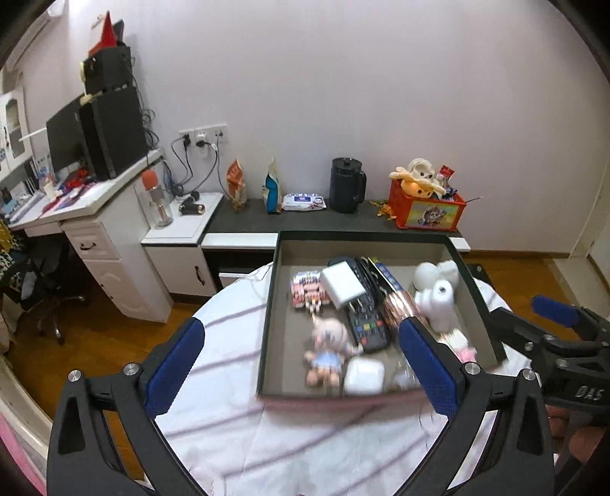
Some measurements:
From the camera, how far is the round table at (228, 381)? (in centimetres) 22.7 cm
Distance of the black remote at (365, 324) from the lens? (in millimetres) 267 mm
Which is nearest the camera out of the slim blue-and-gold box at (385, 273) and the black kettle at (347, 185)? The slim blue-and-gold box
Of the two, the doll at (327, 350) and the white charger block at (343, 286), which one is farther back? The white charger block
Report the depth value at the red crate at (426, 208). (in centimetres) 88.1 cm
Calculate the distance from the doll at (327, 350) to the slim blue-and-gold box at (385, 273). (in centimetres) 14.8 cm
